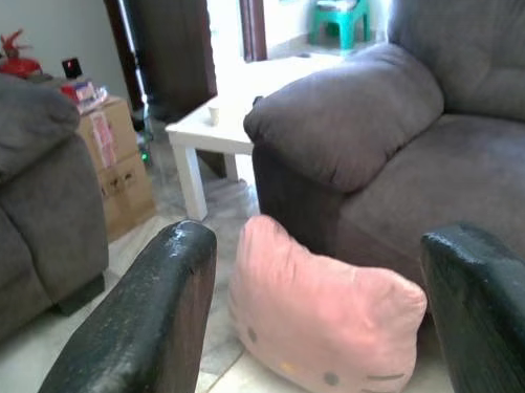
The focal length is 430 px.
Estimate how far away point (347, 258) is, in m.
0.81
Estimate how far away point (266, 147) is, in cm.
80.5
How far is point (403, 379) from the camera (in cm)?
78.6
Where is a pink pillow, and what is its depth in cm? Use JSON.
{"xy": [323, 314], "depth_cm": 76.0}
